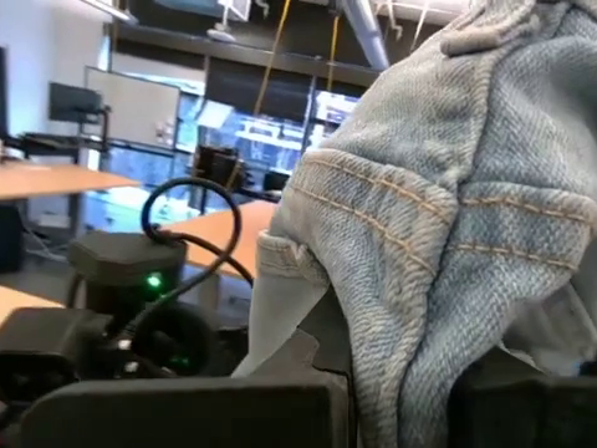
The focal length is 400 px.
Input: Please tell me the depth of the surface at [309, 347] as seen from the camera. Answer in inches. Format: JSON
Output: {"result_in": 2.6}
Input: Taking depth into account, what's the distance between the surface at [539, 265] and the surface at [378, 269] (inches)? Format: JSON
Output: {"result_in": 1.2}
Input: From where the camera is, is the surface at [217, 291] the more distant one compared to the surface at [424, 368]? Format: JSON
Output: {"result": true}
Input: Work out how far the surface at [384, 237] is from the camera's viewpoint. Answer in inches. Format: JSON
Output: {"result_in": 3.2}
Input: Let me know how far beyond the surface at [539, 265] the surface at [204, 256] sits along the viewing direction. Answer in inches. Format: JSON
Output: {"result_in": 74.7}
Input: Is the surface at [378, 269] more distant from the camera than 4.5 inches? Format: JSON
Output: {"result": false}
Input: So how far is the surface at [309, 347] from the surface at [204, 256] (inches)? Format: JSON
Output: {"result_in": 77.0}
Input: How far is the surface at [217, 291] away from the surface at [384, 237] (inches)? Format: JSON
Output: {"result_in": 88.4}
